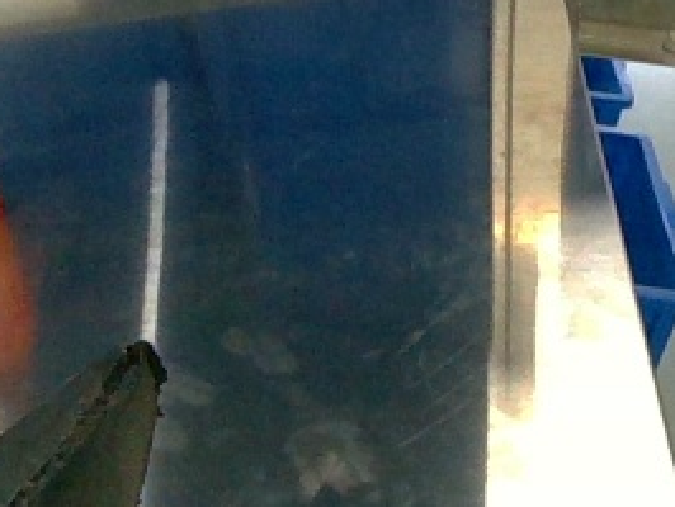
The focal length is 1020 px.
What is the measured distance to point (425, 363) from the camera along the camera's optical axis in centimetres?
40.2

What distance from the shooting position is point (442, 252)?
1.506ft

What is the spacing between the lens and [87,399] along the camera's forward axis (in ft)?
0.31

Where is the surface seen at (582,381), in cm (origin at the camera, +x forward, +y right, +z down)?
(38.5, 9.4, 4.9)

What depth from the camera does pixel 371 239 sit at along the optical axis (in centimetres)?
47.3

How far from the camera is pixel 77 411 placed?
9.3 cm

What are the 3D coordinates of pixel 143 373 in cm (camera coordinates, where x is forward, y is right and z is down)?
(10.8, -1.9, 1.2)

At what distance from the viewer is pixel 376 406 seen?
0.39 m

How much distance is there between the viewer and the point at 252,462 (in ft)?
1.21

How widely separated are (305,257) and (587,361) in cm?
13.9

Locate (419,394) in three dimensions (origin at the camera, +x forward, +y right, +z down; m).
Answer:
(0.388, 0.032, 0.053)

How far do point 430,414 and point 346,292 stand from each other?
0.08 metres

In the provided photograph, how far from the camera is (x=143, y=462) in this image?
110 mm

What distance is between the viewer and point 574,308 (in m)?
0.42
